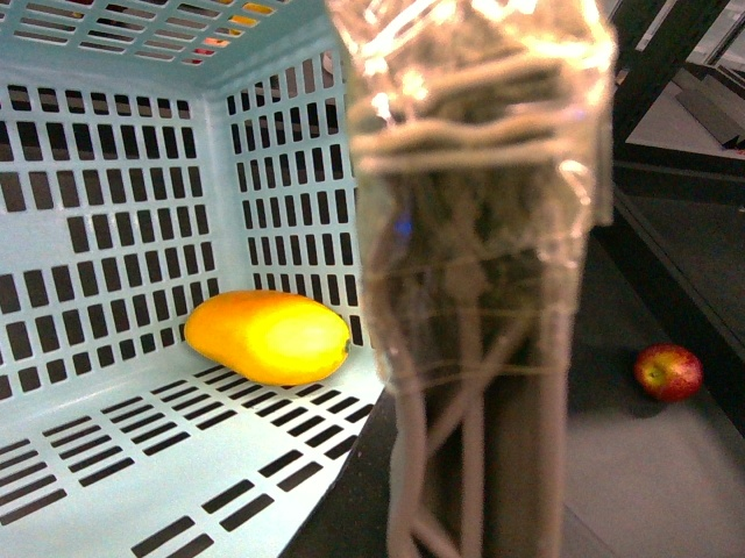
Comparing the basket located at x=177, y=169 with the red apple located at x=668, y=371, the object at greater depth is the red apple.
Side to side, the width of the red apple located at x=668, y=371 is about 9.0 centimetres.
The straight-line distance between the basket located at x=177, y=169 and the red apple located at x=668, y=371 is 67.8 centimetres.
